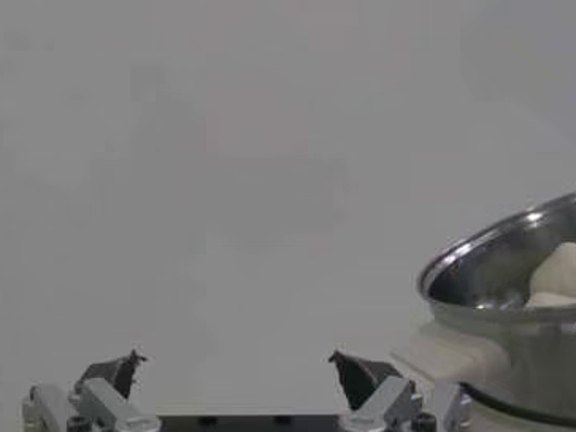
Say the depth of the spot at pixel (319, 312).
(A) 144.0 cm (B) 33.2 cm (C) 69.2 cm (D) 299.7 cm
(C)
i need the depth for the spot at pixel (275, 151)
(A) 67.2 cm (B) 184.1 cm (C) 40.6 cm (D) 111.2 cm
(A)
camera to the spot at pixel (551, 37) distance pls
(A) 139.8 cm (B) 75.4 cm
(B)
